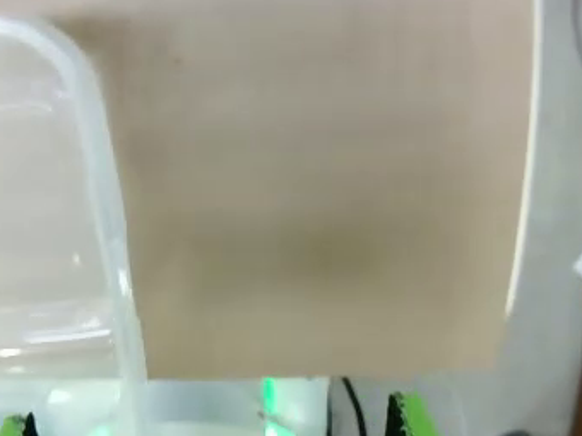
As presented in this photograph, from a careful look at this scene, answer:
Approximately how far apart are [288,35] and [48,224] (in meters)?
0.16

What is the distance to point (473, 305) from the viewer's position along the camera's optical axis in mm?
350

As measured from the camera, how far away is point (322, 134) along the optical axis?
311 mm

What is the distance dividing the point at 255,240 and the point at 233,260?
0.02m

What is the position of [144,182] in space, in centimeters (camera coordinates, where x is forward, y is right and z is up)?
(31.0, -7.4, 1.9)

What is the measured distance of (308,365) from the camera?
35.3cm

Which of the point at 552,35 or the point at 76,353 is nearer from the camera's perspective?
the point at 76,353

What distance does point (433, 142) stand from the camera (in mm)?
317

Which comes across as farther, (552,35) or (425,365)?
(552,35)

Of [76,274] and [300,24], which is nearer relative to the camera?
[300,24]

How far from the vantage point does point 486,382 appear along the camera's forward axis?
1.42 m

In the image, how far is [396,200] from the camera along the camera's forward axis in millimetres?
326

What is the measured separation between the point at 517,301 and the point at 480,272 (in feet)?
3.61

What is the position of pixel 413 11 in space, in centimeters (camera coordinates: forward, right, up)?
(29.5, 6.2, 10.2)

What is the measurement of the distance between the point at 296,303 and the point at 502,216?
12.4cm

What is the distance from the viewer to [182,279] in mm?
329

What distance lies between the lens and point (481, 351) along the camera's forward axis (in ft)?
1.19
